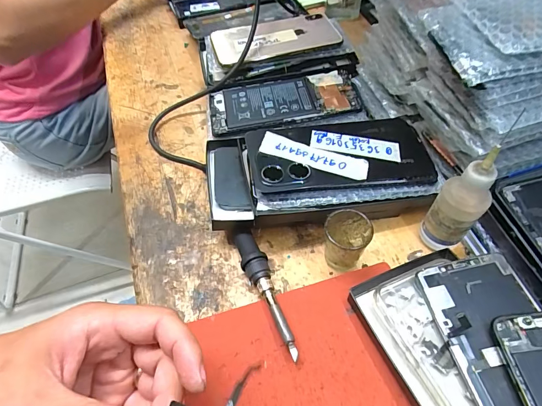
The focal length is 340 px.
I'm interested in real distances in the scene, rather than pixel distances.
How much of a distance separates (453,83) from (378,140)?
0.073 m

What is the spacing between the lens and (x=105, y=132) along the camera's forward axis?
69.9 cm

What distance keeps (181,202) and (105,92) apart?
0.462 m

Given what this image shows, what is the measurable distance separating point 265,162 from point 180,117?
0.567 feet

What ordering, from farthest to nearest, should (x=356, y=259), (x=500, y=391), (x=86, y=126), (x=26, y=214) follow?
(x=26, y=214) > (x=86, y=126) > (x=356, y=259) > (x=500, y=391)

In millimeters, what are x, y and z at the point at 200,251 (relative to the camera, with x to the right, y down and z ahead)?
(-64, 44, 313)

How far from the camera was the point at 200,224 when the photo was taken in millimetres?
327

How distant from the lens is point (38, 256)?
107.3cm

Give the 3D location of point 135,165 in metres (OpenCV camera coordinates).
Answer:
(-0.147, -0.041, 0.371)

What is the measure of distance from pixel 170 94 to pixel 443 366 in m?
0.407

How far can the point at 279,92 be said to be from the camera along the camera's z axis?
381mm

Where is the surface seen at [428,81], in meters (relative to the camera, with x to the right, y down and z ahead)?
(0.135, -0.105, 0.295)

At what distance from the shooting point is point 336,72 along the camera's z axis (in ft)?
1.274

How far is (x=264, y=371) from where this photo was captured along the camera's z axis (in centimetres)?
24.6

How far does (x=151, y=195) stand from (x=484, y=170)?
290mm

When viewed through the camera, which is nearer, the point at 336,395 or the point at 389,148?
the point at 336,395

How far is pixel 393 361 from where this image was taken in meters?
0.245

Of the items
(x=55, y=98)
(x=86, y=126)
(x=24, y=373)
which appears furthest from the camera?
(x=86, y=126)

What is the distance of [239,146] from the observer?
0.339m

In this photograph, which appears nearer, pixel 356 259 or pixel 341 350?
pixel 341 350

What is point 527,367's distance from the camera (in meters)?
0.217

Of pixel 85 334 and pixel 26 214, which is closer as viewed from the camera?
pixel 85 334

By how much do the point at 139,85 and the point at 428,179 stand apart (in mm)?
369
